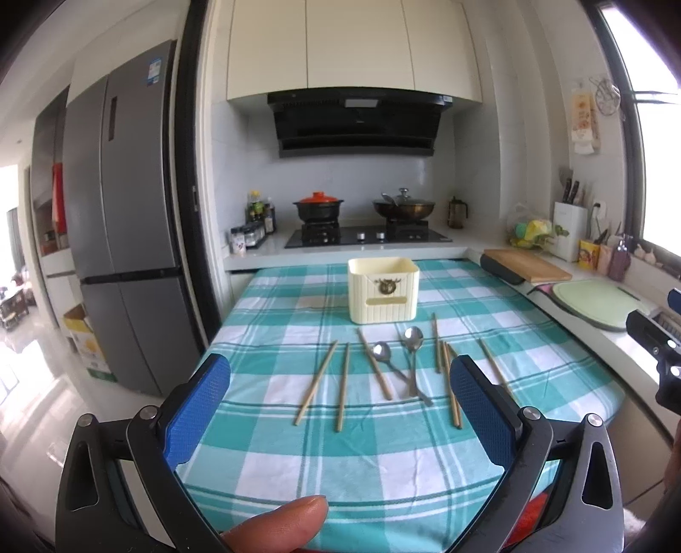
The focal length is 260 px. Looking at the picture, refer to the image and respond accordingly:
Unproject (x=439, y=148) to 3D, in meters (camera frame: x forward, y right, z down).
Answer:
(1.399, 0.624, -0.828)

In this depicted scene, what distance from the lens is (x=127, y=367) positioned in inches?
44.80

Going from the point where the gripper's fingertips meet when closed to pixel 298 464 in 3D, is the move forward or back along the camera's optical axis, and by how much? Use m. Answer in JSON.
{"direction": "forward", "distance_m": 0.147}

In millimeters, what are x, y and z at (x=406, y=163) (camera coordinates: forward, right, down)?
(1435, 408, -710)

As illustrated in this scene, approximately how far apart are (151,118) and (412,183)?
1.44 m

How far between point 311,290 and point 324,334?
260mm

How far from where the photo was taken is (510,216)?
3.402 feet

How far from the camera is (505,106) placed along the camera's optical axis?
0.87 meters

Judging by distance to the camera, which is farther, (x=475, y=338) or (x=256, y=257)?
(x=256, y=257)

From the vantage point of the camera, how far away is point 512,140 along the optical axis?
3.058 ft

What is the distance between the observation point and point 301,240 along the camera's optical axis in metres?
1.19

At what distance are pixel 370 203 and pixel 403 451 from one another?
4.643 ft

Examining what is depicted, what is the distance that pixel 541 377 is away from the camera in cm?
36.7

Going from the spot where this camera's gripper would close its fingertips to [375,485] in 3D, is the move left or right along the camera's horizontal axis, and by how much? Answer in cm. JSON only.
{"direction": "right", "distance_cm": 4.4}

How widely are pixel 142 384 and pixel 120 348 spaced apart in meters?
0.27

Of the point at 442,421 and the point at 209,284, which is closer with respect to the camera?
the point at 442,421

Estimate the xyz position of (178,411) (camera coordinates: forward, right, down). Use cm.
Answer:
(6.8, -5.3, 4.3)

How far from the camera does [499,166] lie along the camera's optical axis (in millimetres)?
996

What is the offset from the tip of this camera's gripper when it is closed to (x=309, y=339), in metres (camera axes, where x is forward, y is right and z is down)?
(0.436, -0.064, 0.093)

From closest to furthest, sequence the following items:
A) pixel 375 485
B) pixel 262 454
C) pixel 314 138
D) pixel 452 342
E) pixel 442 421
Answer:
pixel 375 485 < pixel 262 454 < pixel 442 421 < pixel 452 342 < pixel 314 138

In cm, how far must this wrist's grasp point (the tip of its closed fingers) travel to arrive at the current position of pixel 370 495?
23.9

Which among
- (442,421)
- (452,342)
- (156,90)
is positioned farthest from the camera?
(156,90)

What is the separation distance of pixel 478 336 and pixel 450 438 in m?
0.30

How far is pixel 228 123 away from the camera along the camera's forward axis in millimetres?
996

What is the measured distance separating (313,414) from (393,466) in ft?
0.49

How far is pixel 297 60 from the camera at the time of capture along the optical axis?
2.885 feet

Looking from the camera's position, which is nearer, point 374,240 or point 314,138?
point 374,240
